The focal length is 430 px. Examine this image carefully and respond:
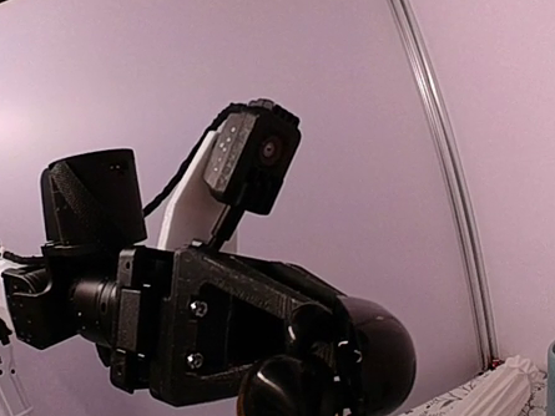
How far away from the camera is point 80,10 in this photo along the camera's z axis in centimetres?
66.9

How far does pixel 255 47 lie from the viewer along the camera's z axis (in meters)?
0.722

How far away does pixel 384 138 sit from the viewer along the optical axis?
2.483ft

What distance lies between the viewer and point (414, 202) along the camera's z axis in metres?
0.761

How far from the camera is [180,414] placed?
0.667 meters

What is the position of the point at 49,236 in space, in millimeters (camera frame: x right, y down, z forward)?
(-157, 18, 263)

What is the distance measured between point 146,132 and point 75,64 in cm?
18.9

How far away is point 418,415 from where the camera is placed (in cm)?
63.5

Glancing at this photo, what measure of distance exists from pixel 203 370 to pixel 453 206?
72.0 centimetres

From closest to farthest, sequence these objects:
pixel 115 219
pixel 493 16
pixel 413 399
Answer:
pixel 115 219, pixel 493 16, pixel 413 399

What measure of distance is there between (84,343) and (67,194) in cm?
52.1

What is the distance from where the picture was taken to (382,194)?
75.0cm

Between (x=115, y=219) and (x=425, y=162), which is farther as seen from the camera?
(x=425, y=162)

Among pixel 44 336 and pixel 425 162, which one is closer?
pixel 44 336

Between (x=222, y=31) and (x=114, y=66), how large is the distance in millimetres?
200

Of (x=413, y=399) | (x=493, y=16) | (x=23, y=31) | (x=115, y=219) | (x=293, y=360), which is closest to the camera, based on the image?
(x=293, y=360)

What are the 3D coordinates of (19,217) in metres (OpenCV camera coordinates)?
(-0.441, 0.011, 0.636)

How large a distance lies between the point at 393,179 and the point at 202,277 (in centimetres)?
64.6

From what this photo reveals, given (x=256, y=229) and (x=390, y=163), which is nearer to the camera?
(x=256, y=229)

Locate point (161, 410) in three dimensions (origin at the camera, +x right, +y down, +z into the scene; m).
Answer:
(-0.204, 0.348, 0.662)

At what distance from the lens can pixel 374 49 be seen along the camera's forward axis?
0.764m

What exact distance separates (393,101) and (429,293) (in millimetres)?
369

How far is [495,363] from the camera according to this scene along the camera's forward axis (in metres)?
0.743
